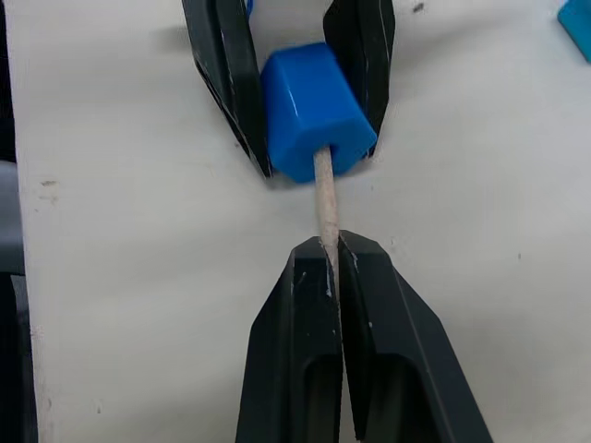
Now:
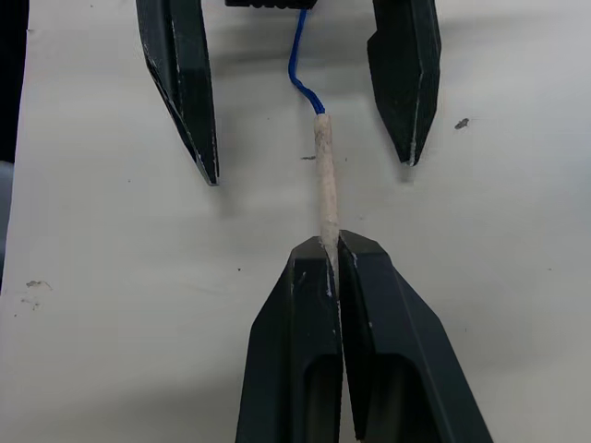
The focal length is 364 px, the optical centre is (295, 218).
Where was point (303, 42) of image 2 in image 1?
out of view
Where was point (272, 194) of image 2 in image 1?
hidden
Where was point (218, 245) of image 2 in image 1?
[216, 131]
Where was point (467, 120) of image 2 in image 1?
[424, 5]
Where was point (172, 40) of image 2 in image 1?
moved
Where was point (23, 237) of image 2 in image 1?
[31, 152]
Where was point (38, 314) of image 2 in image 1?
[57, 209]
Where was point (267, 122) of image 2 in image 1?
hidden
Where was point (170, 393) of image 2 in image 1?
[192, 250]
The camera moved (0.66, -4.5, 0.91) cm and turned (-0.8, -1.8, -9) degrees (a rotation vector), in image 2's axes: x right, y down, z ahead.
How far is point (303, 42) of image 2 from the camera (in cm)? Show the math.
Same point in image 1: out of view, so can't triangulate
Depth ≈ 15.5 cm
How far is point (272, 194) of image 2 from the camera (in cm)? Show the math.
Same point in image 1: hidden, so can't triangulate
Depth ≈ 12.6 cm
